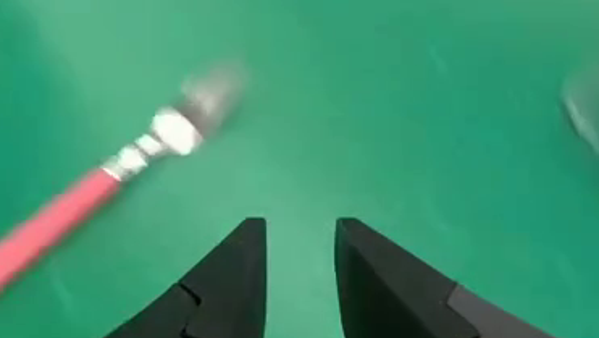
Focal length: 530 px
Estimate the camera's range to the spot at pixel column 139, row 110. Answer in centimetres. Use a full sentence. The spot at pixel column 139, row 110 sits 31.7 centimetres from the camera.
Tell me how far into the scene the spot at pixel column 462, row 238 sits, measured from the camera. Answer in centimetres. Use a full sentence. The z-distance from the camera to the spot at pixel column 462, row 238 is 29.0 centimetres.
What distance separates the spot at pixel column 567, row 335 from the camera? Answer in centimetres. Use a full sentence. Relative to the camera, the spot at pixel column 567, row 335 sits at a depth of 27.0 centimetres.
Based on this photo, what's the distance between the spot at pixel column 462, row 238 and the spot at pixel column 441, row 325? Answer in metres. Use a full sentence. Going straight from the spot at pixel column 462, row 238 to the spot at pixel column 441, row 325 covers 0.235 metres.
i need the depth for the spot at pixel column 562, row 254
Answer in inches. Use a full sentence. From the viewpoint of this photo, the spot at pixel column 562, row 254 is 11.3 inches away.
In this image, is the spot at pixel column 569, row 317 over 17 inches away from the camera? no
